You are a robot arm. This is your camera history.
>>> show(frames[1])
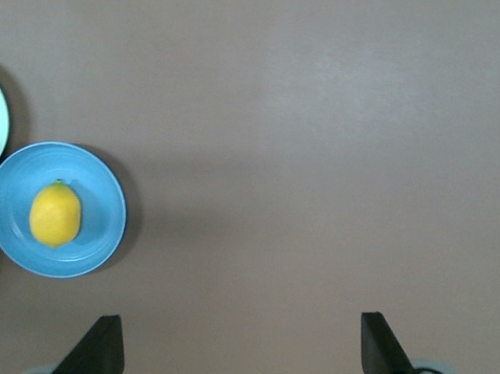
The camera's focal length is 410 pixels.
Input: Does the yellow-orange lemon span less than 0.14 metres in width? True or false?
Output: true
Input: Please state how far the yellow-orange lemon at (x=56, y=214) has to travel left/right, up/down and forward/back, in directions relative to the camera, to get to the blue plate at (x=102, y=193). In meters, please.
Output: right 0.042, up 0.025, forward 0.049
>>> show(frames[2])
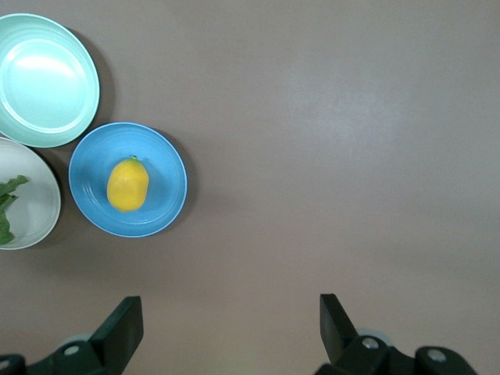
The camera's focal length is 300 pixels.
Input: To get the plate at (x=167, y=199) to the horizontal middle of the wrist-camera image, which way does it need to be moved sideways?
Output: right
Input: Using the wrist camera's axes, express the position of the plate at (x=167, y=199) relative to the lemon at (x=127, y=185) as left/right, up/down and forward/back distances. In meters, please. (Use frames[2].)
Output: right 0.045, down 0.024, forward 0.058
